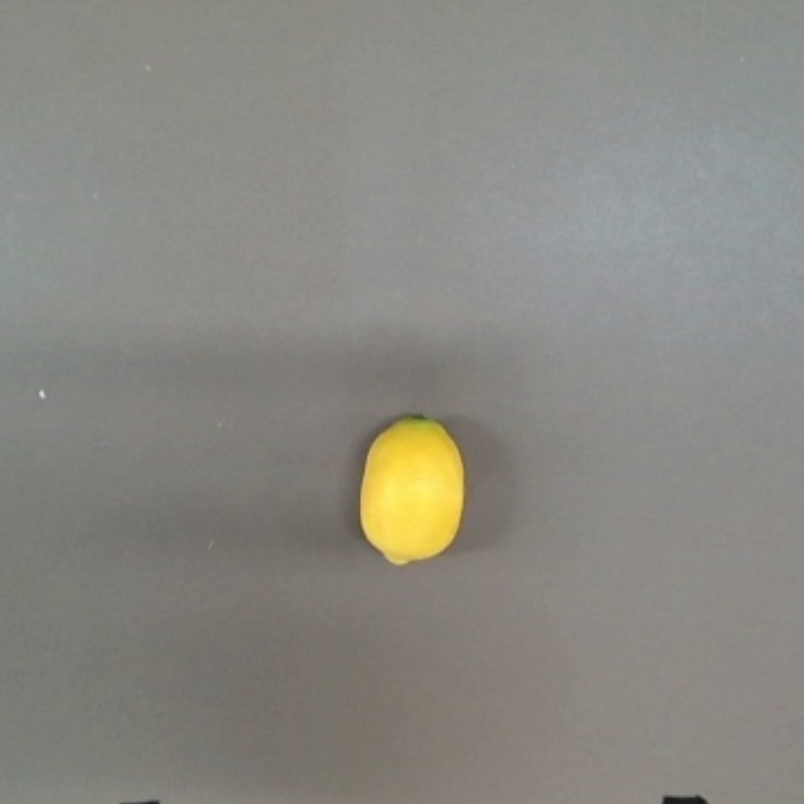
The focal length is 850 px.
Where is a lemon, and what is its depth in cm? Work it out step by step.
Location: (411, 490)
Edge pixels: (412, 416), (412, 562)
Apparent span = 562 − 416 = 146 px
Real span ≈ 8.7 cm
Depth = focal length × real span ÷ apparent span = 850 × 8.7 ÷ 146 = 50.7 cm
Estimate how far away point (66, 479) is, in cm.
55.9
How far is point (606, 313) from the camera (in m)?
0.51
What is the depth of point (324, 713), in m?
0.59
